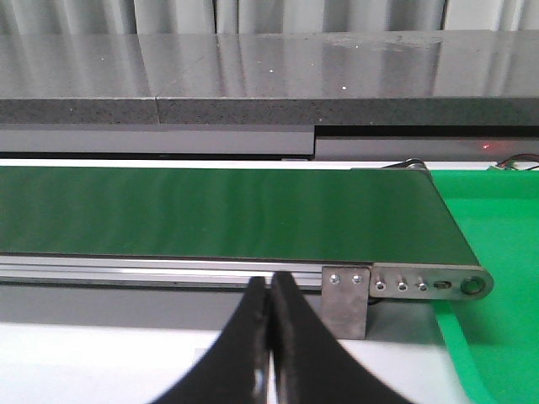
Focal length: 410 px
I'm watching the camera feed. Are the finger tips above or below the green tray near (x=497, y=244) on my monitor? Below.
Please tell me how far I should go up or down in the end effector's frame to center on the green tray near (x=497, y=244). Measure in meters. Down 0.119 m.
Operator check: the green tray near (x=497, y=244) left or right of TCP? Right.
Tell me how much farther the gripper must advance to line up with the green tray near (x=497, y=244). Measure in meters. 0.262 m.
